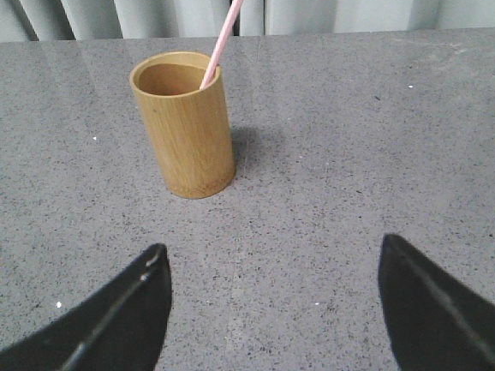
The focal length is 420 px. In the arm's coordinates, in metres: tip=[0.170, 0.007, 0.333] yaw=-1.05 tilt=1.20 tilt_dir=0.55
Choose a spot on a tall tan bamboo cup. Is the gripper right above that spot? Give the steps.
Tall tan bamboo cup: pixel (185, 117)
Spot straight below the gripper: below the picture
Error right in the picture ~ -0.089 m
Error up in the picture ~ 0.229 m
Picture right, in the arm's axes = (cos(yaw), sin(yaw)) = (cos(-1.05), sin(-1.05)) = (0.498, -0.867)
Picture up, in the arm's axes = (-sin(yaw), cos(yaw)) = (0.867, 0.498)
Move = error right * picture right + error up * picture up = -0.089 * (0.498, -0.867) + 0.229 * (0.867, 0.498) = (0.154, 0.191) m
New position = tip + move = (0.170, 0.007) + (0.154, 0.191) = (0.324, 0.198) m
Length of the move = sqrt(0.154**2 + 0.191**2) = 0.245 m
Lined up (within 0.02 m)? 0.245 >= 0.02, so no
